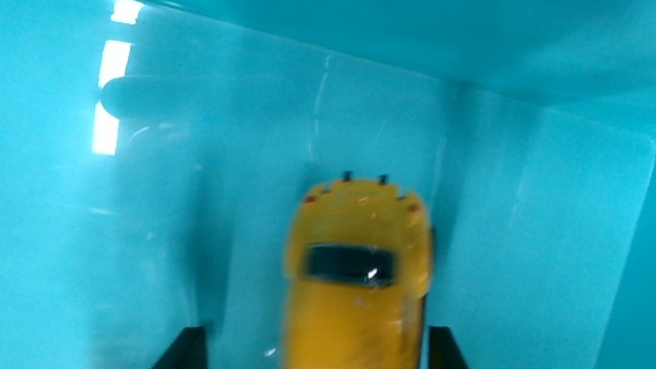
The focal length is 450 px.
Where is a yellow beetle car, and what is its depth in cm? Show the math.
Position in the image: (357, 341)
Opposite edges: (287, 308), (424, 314)
Apparent size = sqrt((424 - 287)**2 + (314 - 308)**2) = 137 px
Physical size ~ 4.1 cm
Depth = focal length * physical size / apparent size = 450 * 4.1 / 137 = 13.5 cm
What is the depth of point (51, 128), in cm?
13.2
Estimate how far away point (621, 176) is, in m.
0.19
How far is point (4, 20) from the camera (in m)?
0.12
